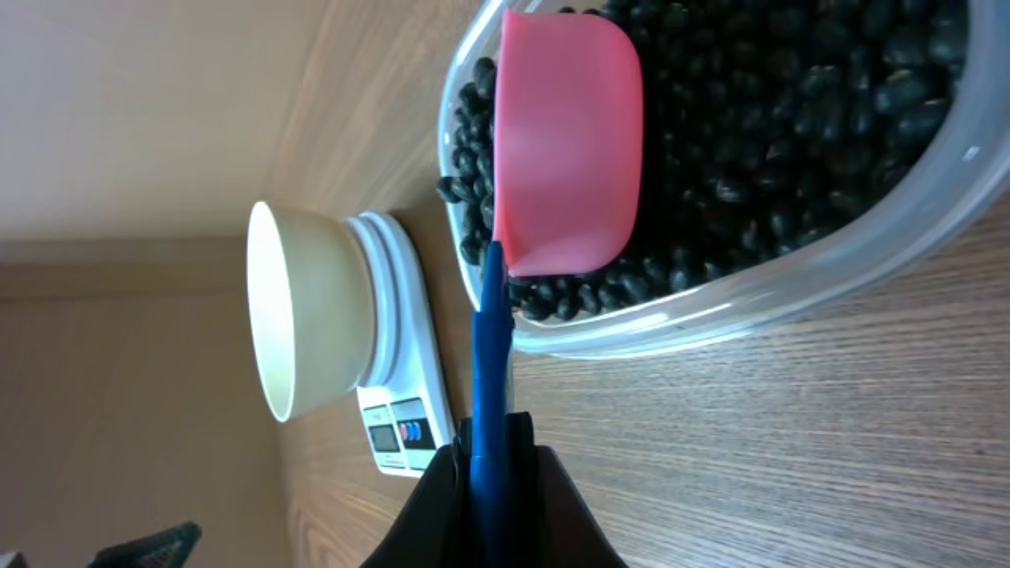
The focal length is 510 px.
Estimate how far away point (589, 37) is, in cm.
12.5
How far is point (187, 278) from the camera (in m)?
1.039
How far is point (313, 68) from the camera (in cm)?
59.0
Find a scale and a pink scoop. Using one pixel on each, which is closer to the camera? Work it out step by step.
Scale: at (401, 395), depth: about 39.1 cm
Pink scoop: at (570, 111), depth: about 12.2 cm
Depths: 12.2 < 39.1
Answer: pink scoop
